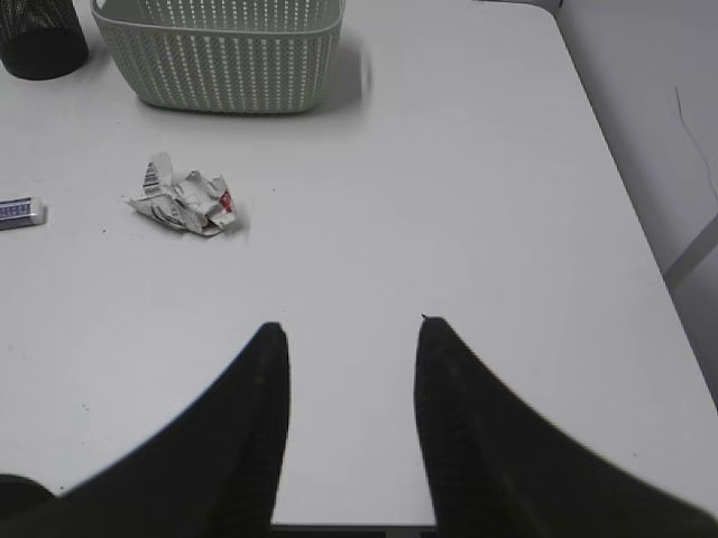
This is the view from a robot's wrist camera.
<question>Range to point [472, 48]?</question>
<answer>59.8 centimetres</answer>
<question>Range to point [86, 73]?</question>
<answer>52.8 centimetres</answer>
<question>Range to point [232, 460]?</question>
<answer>7.0 centimetres</answer>
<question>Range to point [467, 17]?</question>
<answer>63.6 centimetres</answer>
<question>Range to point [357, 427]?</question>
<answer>33.7 centimetres</answer>
